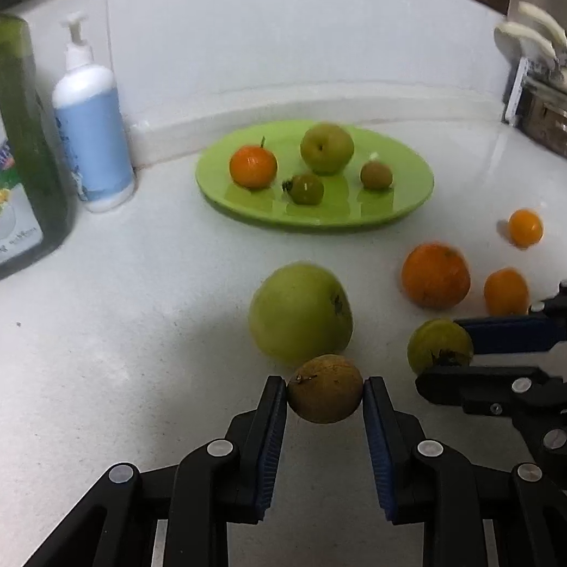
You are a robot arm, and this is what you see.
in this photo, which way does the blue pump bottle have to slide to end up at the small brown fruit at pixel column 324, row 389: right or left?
right

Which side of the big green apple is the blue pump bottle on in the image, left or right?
left

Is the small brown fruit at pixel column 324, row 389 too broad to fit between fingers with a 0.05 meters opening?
no

